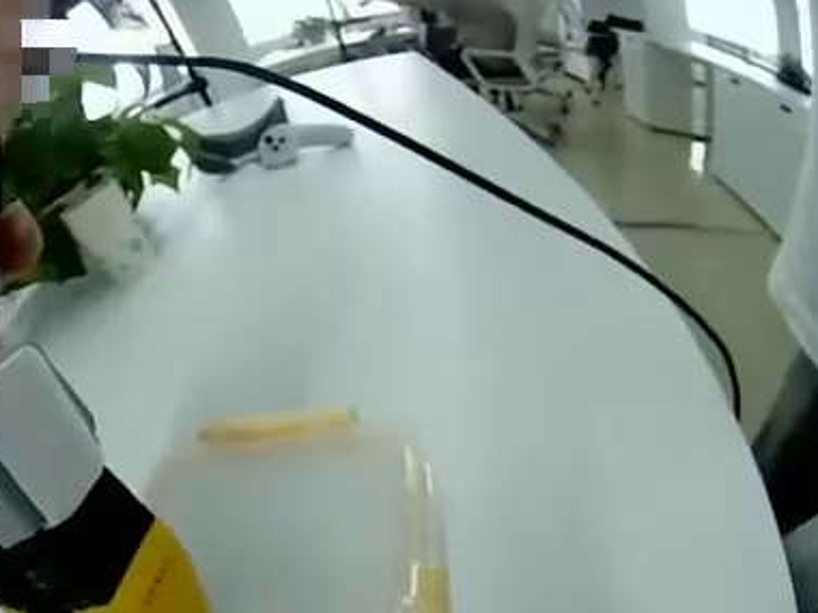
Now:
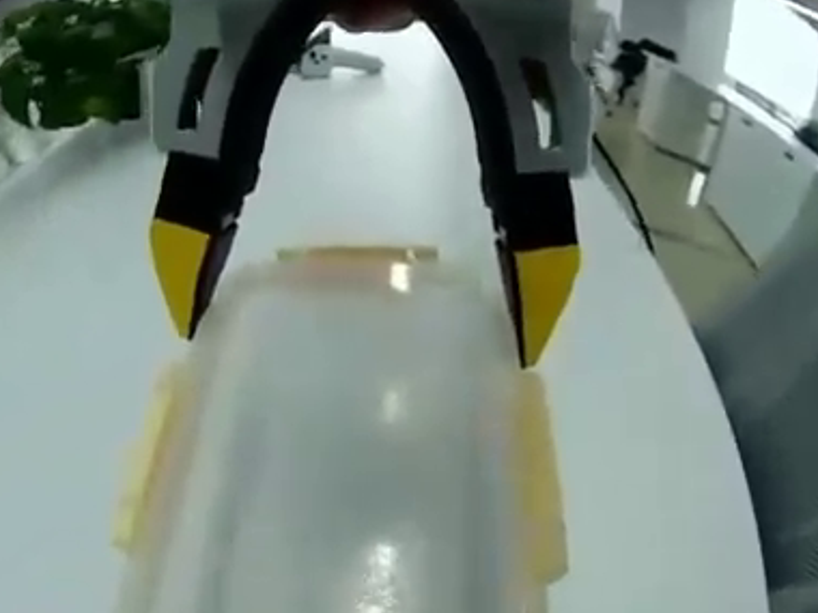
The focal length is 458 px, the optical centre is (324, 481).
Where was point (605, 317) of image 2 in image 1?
[680, 611]
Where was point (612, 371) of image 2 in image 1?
out of view
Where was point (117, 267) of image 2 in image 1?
hidden
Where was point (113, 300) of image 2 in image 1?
out of view
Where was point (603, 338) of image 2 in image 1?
out of view
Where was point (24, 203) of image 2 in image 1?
out of view
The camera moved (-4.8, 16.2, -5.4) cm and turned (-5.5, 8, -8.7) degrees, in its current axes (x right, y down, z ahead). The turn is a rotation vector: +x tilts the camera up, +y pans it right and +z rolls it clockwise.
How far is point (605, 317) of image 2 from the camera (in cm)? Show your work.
Same point in image 1: (680, 611)
Lens distortion: too large to triangulate
Depth ≈ 22.7 cm
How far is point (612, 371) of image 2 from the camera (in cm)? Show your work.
Same point in image 1: out of view, so can't triangulate
Depth ≈ 21.0 cm
